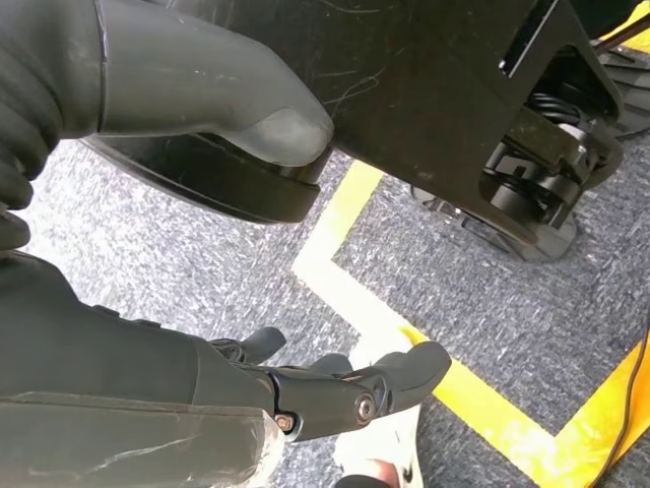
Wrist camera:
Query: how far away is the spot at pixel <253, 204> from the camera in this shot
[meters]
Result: It's about 0.157 meters away.
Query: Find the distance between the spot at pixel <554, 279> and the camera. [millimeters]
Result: It's 585 millimeters away.
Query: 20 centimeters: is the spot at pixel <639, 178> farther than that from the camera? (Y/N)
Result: Y.
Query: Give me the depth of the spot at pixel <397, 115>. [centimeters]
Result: Somewhere near 15.9 centimeters.
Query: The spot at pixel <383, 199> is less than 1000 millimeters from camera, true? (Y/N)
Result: Y.
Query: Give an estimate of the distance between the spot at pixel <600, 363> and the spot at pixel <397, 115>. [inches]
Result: About 21.3 inches apart.
